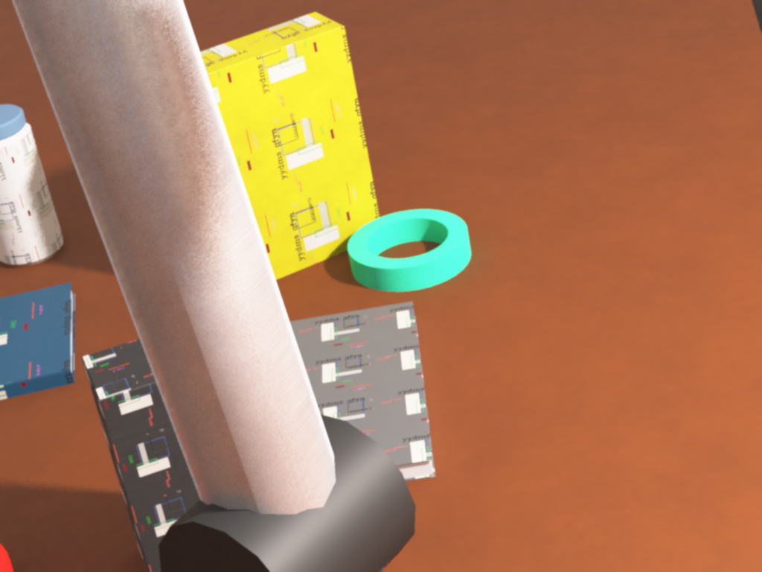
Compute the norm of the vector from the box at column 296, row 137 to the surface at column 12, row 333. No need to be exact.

31cm

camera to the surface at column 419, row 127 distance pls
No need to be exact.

176cm

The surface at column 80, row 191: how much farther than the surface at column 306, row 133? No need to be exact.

29cm

